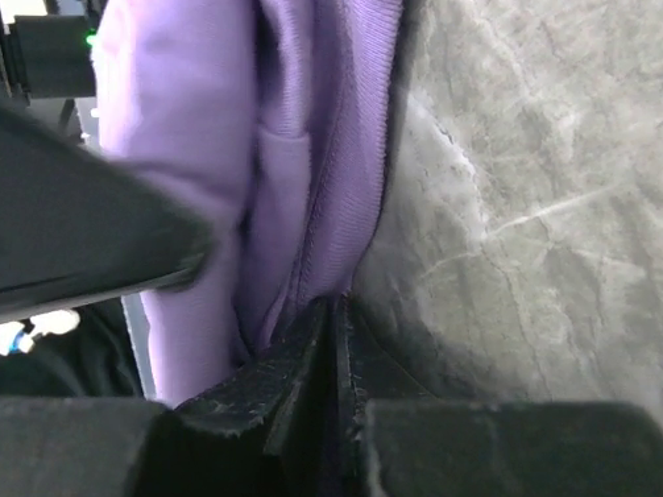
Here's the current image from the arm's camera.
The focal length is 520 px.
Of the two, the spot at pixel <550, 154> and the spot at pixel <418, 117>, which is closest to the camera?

The spot at pixel <550, 154>.

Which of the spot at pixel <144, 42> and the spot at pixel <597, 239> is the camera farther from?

The spot at pixel <144, 42>.

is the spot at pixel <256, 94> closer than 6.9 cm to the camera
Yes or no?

No.

